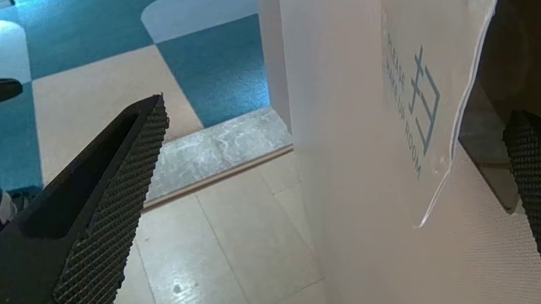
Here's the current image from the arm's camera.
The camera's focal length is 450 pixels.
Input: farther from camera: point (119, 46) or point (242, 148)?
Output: The more distant is point (119, 46).
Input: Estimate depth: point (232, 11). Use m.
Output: Around 2.31 m.
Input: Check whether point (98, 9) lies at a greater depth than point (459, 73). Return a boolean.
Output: True
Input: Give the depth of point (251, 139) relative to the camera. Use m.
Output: Somewhere near 1.53 m.
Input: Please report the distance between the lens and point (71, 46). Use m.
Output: I'd estimate 2.29 m.
